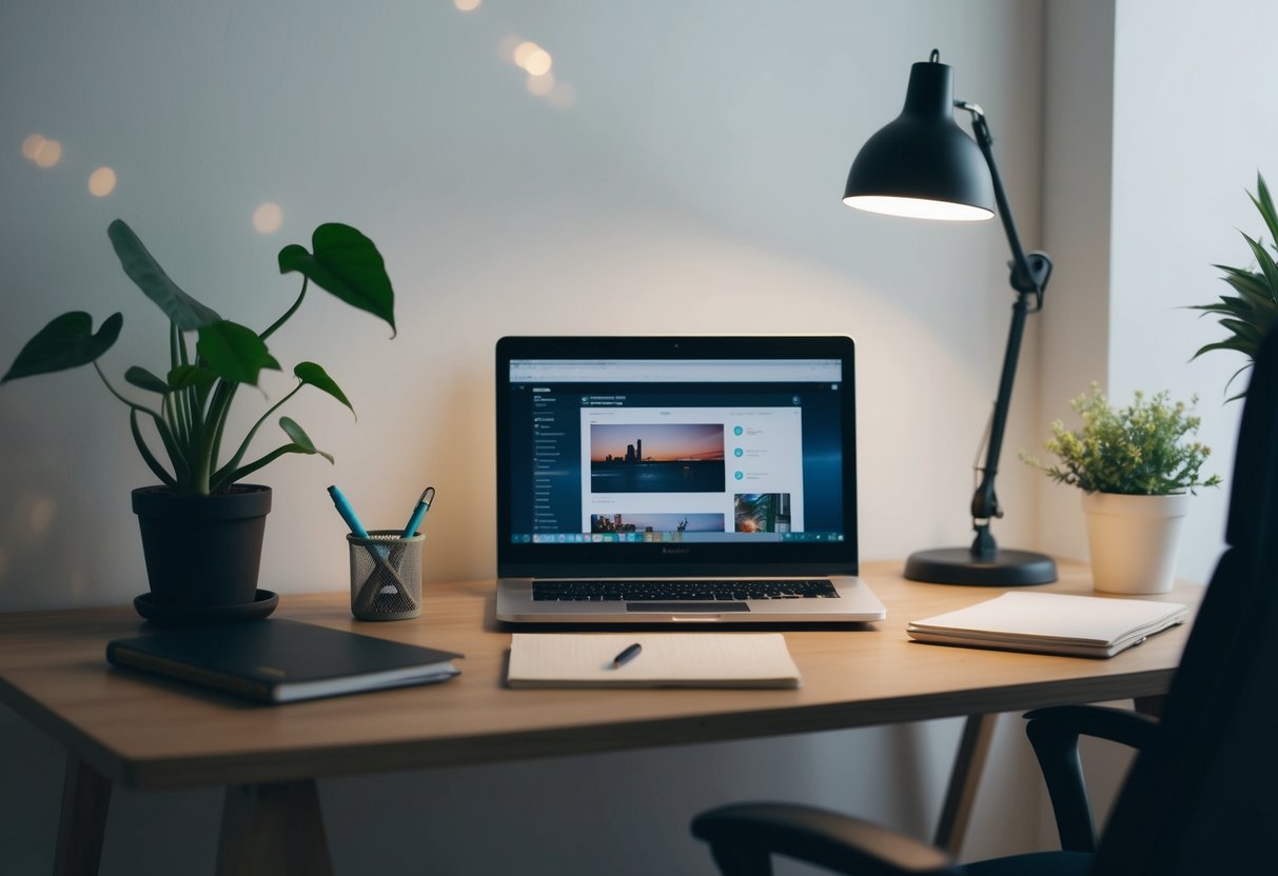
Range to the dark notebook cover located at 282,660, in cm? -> about 137.2cm
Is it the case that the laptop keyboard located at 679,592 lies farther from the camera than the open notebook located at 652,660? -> yep
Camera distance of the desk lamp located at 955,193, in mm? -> about 1662mm
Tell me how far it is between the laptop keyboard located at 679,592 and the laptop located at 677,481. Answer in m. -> about 0.130m
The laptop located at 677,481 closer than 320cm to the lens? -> yep
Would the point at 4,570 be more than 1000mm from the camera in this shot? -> yep
